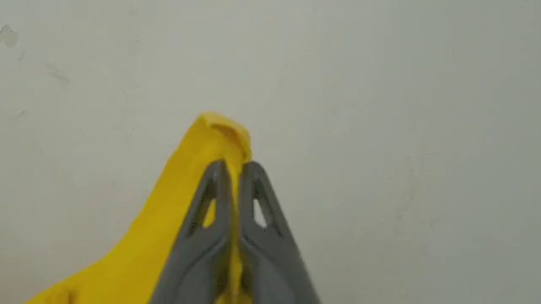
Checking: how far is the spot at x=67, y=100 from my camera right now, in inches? 13.0
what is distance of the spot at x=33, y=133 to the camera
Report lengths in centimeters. 33.4
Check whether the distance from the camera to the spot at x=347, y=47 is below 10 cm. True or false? False.
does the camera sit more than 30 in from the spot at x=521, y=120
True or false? False.
